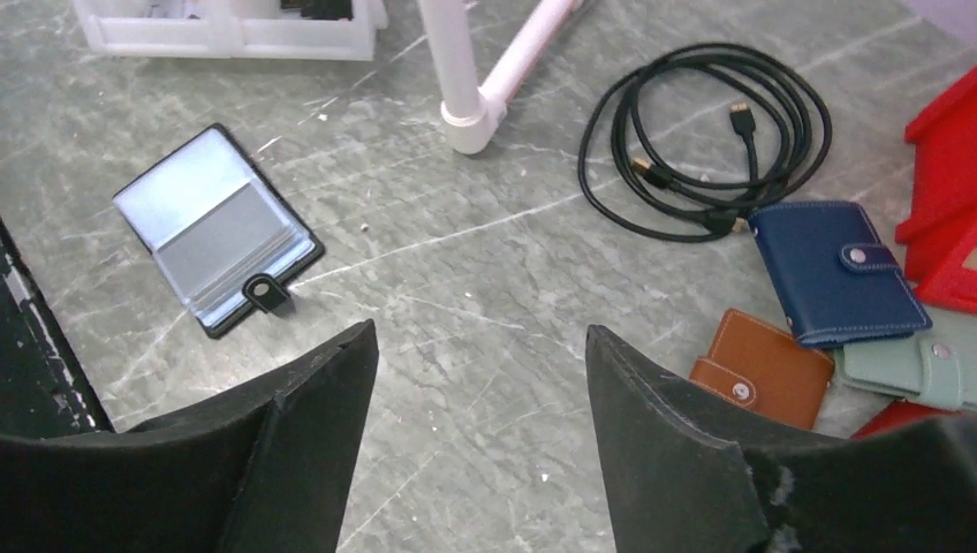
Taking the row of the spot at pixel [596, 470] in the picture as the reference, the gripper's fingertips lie above it.
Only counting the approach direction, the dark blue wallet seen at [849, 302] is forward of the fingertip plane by 10.5 centimeters.
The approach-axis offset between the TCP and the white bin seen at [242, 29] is 32.5 centimeters.
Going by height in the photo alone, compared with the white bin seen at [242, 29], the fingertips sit lower.
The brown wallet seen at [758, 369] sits 24.7 centimeters from the gripper's fingertips.
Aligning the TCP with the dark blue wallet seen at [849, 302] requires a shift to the right.
